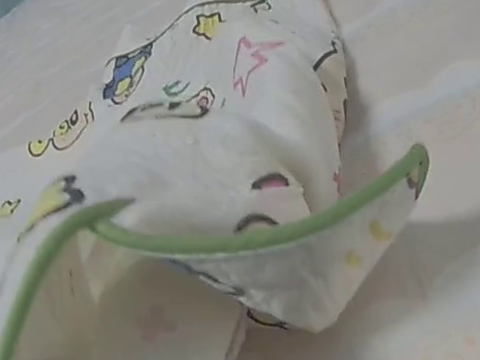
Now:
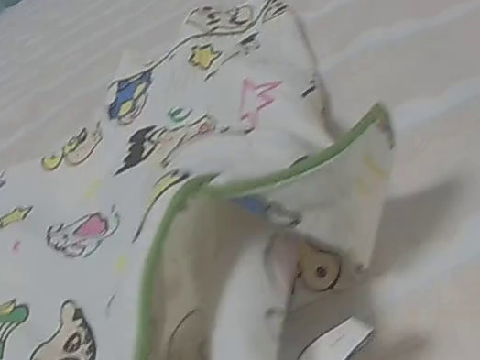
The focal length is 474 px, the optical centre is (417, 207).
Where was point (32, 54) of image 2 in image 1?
[42, 40]
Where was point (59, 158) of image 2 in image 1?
[46, 143]
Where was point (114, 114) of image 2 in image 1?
[110, 92]
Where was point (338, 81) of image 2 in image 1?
[364, 44]
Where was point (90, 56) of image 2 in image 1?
[96, 37]
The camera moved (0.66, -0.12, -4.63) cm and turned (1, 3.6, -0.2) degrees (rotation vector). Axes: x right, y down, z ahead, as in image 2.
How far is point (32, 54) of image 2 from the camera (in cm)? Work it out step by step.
Match in image 1: (42, 40)
Lens distortion: too large to triangulate
Estimated depth ≈ 49.4 cm
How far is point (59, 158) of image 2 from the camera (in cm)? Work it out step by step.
Match in image 1: (46, 143)
Lens distortion: too large to triangulate
Estimated depth ≈ 25.5 cm
